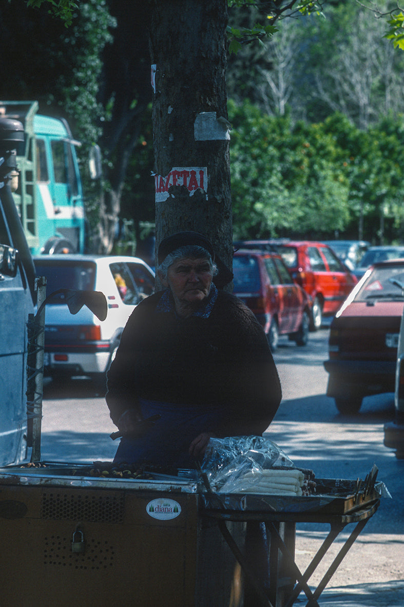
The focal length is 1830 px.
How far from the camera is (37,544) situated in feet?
19.4

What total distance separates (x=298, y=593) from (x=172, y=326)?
1.57m

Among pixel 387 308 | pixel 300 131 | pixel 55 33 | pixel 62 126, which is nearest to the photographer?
pixel 387 308

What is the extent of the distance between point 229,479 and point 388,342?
1324 centimetres

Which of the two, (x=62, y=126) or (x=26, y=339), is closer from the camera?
(x=26, y=339)

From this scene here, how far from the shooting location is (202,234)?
8.29 m

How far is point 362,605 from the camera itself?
846cm

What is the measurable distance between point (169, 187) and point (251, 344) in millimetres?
1798

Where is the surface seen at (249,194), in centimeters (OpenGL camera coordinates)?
(159, 367, -6187)

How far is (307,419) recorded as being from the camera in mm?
20062

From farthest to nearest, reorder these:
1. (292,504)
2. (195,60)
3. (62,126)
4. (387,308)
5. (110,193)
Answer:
(110,193) → (62,126) → (387,308) → (195,60) → (292,504)

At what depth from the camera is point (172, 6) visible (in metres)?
8.40

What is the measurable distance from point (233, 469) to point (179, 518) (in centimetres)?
56

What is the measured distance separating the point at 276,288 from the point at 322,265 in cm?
1112

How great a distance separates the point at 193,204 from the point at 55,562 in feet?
9.75

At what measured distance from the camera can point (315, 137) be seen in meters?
73.6

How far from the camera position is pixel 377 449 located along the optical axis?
54.4 ft

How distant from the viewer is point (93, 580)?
231 inches

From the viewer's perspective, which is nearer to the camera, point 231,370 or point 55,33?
point 231,370

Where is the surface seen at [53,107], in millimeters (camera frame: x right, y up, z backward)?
(-3790, 4997, -46844)

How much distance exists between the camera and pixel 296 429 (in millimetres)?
18781

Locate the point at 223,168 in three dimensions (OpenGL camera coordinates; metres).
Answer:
(0.10, 0.64, -8.62)

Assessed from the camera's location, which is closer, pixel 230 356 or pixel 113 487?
pixel 113 487
